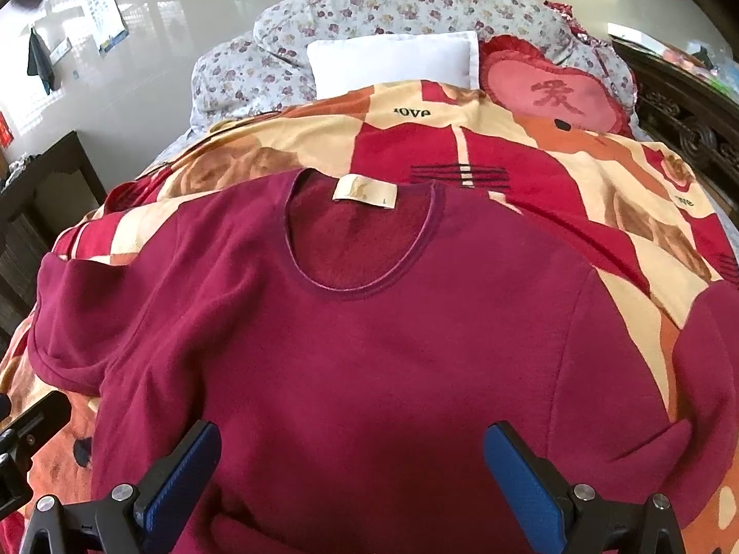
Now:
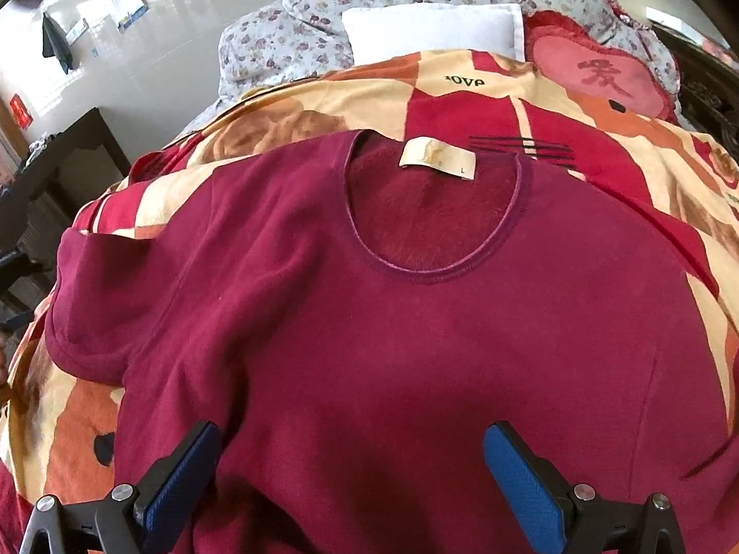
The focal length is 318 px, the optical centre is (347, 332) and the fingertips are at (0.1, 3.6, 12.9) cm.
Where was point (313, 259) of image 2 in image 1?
[258, 283]
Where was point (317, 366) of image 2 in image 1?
[261, 373]
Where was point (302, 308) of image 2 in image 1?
[249, 324]
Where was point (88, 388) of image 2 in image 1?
[69, 398]
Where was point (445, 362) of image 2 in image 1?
[364, 366]
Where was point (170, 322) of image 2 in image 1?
[141, 338]
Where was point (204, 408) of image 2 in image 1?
[168, 411]
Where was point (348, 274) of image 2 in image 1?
[286, 294]
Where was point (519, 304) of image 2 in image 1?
[429, 313]
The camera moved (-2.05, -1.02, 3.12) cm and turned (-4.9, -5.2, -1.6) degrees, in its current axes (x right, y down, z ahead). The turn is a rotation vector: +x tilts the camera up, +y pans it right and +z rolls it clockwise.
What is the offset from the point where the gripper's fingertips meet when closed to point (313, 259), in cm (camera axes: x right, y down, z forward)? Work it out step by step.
Same point in image 1: (258, 283)
Lens distortion: too large to triangulate
Depth ≈ 17.3 cm
Right of the camera = (x − centre x) × depth ÷ focal length = (313 − 347) × 17.3 ÷ 318 = -1.8 cm
Down from the camera = (y − centre y) × depth ÷ focal length = (259 − 332) × 17.3 ÷ 318 = -4.0 cm
Offset = (right, down, depth) − fingertips = (-1.8, -4.0, 17.3) − (0.1, 3.6, 12.9) = (-1.9, -7.6, 4.4) cm
Between the fingers? no
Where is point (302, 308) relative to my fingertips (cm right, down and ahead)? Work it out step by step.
Same point in image 1: (249, 324)
Lens distortion: too large to triangulate
Depth ≈ 16.8 cm
Right of the camera = (x − centre x) × depth ÷ focal length = (302 − 347) × 16.8 ÷ 318 = -2.4 cm
Down from the camera = (y − centre y) × depth ÷ focal length = (308 − 332) × 16.8 ÷ 318 = -1.3 cm
Offset = (right, down, depth) − fingertips = (-2.4, -1.3, 16.8) − (0.1, 3.6, 12.9) = (-2.5, -4.9, 3.9) cm
Between the fingers? no
